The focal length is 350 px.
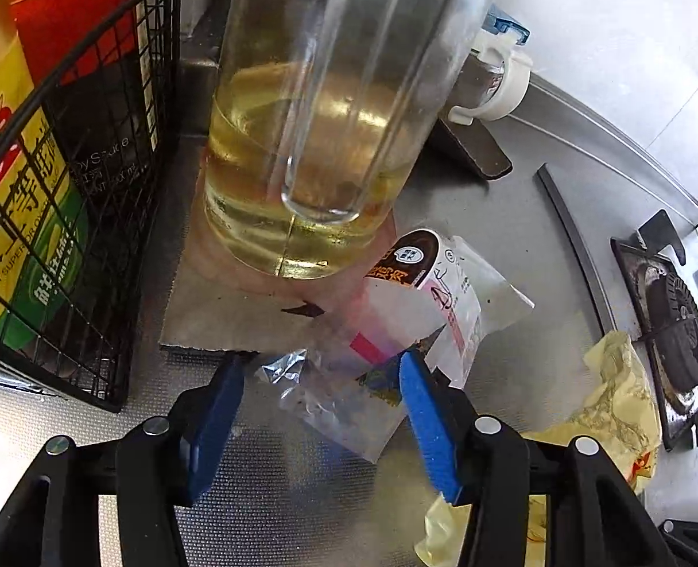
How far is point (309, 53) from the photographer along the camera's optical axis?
67mm

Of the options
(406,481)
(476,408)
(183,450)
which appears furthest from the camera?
(476,408)

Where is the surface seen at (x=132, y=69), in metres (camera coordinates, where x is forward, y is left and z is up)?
(0.087, 0.072, 0.073)

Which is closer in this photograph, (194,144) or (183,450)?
(183,450)

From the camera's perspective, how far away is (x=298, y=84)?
2.99 inches

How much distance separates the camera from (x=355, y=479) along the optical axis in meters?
0.119

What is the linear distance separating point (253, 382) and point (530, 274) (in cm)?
17.7

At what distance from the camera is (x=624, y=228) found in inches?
11.14

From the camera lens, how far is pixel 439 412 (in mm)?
85

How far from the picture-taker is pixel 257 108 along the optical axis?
86 millimetres

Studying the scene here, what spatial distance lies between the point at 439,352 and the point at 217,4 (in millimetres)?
238

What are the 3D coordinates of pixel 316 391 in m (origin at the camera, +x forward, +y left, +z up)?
(0.111, 0.010, -0.035)

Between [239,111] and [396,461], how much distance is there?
136mm

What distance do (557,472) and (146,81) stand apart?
177mm

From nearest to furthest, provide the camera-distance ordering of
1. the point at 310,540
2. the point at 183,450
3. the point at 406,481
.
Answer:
the point at 183,450 < the point at 310,540 < the point at 406,481

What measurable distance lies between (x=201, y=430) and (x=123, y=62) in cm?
11.2

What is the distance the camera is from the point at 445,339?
0.378 ft

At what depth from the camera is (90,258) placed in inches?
3.37

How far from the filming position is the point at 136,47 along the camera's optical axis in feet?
0.273

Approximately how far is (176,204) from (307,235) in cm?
7.1

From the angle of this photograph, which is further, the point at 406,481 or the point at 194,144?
the point at 194,144

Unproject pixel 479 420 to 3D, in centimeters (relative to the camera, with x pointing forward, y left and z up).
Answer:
(7.7, -3.2, -3.3)

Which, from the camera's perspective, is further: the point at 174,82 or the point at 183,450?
the point at 174,82
